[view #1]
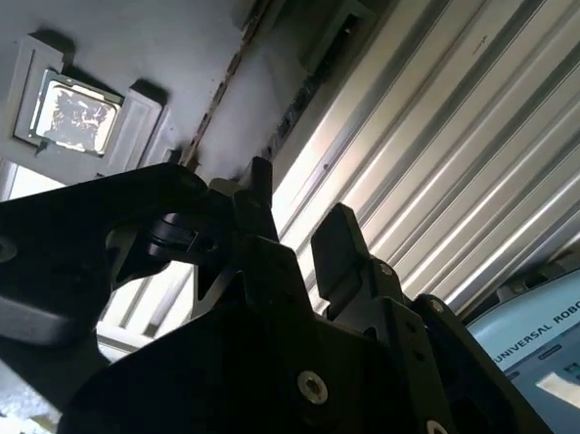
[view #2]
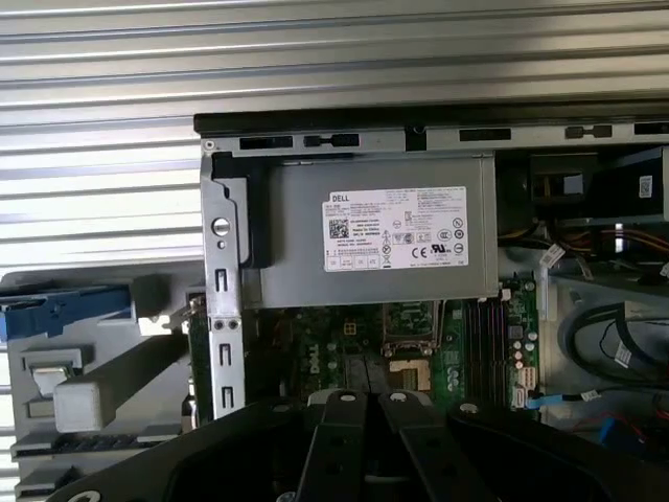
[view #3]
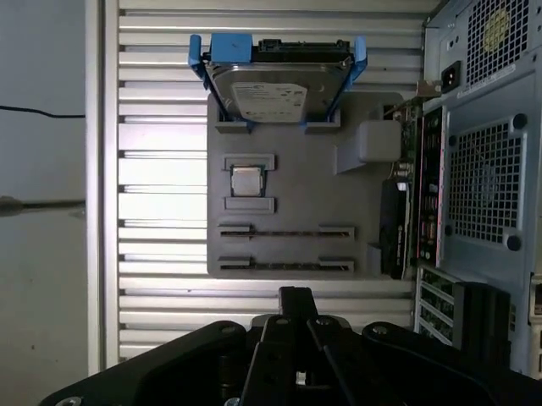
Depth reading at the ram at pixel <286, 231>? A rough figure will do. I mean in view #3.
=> around 0.37 metres
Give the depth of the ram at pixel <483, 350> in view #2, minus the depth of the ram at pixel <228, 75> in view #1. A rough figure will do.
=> 0.18 metres
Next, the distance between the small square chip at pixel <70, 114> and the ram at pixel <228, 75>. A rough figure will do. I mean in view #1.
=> around 0.08 metres
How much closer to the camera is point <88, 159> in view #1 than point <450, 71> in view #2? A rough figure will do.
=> 0.16 metres
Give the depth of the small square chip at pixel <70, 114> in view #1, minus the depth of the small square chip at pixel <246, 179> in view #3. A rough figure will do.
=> -0.17 metres
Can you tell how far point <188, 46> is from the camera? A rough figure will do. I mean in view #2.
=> around 0.37 metres
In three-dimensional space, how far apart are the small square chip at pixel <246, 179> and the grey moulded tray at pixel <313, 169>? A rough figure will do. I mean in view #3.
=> around 0.08 metres
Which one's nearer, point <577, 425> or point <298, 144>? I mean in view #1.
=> point <298, 144>
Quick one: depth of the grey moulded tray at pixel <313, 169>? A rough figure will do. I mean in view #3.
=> around 0.37 metres
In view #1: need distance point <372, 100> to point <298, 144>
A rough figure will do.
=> around 0.05 metres
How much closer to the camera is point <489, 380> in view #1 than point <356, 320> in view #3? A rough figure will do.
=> 0.29 metres
